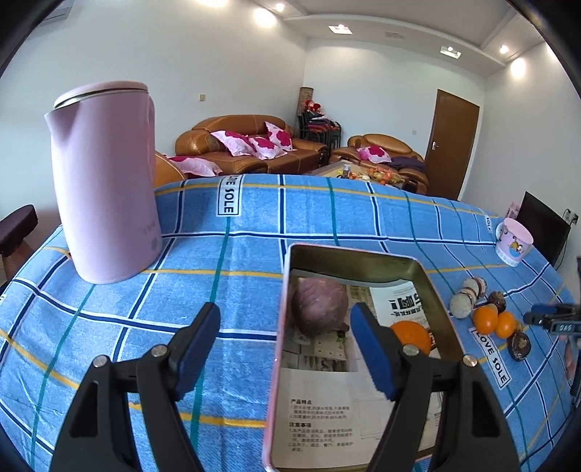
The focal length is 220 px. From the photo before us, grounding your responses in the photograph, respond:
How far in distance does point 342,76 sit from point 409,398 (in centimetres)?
470.0

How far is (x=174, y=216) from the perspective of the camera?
1.010ft

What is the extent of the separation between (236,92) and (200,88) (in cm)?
63.6

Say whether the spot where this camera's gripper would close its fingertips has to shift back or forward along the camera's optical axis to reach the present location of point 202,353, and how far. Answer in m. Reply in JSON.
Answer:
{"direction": "back", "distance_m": 0.048}

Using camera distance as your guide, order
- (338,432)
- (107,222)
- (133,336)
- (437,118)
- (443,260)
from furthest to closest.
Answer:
1. (437,118)
2. (443,260)
3. (107,222)
4. (133,336)
5. (338,432)

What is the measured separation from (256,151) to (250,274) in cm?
223.1

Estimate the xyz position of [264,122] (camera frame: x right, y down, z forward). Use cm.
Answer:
(-26.7, -176.6, 275.9)

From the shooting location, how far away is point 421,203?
1.189 feet

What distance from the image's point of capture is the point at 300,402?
132 millimetres

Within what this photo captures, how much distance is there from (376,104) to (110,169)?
4.388 m

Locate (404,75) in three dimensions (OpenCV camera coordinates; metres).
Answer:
(2.191, -3.144, 2.658)

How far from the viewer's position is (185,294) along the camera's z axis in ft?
0.673

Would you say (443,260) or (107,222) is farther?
(443,260)

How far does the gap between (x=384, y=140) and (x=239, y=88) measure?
2.484 metres

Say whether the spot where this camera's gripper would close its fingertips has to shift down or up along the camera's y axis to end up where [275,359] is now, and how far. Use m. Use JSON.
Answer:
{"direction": "down", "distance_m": 0.029}

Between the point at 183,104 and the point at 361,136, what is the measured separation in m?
2.887

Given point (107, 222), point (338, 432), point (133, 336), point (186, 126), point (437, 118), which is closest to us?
point (338, 432)

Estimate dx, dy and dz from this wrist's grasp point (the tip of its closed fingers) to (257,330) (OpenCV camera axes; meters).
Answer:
(-0.023, 0.037, 0.054)

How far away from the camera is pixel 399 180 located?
2003mm

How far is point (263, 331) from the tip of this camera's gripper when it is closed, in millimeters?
68

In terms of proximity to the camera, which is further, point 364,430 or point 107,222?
point 107,222

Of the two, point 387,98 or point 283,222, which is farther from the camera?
point 387,98

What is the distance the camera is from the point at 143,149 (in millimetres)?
194

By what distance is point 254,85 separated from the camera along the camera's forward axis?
2574mm

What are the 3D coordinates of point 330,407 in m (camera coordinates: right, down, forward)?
(0.034, 0.116, 0.129)

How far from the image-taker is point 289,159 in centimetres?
242.3

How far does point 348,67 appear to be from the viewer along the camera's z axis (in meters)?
3.035
